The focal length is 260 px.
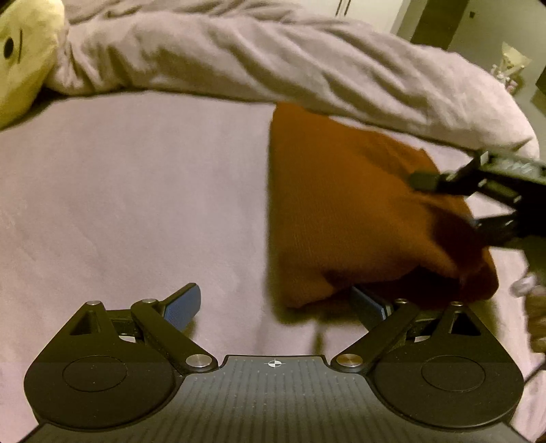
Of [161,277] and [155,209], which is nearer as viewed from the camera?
[161,277]

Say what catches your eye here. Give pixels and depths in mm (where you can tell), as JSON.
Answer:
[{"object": "rolled lilac duvet", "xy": [307, 65], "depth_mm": 326}, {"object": "lilac bed sheet", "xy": [137, 204], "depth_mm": 213}, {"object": "rust-brown knit garment", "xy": [345, 211]}, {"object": "yellow plush cushion", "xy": [24, 58]}]

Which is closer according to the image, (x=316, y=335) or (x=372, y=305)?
(x=372, y=305)

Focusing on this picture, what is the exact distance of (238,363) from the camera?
6.1 centimetres

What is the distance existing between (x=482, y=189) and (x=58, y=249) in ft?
1.12

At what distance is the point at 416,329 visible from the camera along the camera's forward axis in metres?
0.08

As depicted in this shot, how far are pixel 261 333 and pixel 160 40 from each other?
0.41 meters

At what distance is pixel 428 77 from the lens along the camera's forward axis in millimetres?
339

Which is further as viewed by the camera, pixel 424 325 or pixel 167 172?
pixel 167 172

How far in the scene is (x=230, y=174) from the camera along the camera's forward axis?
10.18 inches

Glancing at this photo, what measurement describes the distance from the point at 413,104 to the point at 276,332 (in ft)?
1.39

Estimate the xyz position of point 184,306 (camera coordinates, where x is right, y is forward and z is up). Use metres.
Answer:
(-0.042, 0.112, -0.039)

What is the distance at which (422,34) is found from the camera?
2217mm

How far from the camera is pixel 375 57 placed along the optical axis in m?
0.35

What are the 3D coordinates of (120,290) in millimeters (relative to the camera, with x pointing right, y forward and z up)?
(-115, 163, -49)

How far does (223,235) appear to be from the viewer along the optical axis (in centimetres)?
21.2

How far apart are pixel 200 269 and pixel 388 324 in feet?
0.48

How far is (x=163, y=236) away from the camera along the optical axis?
0.20 meters
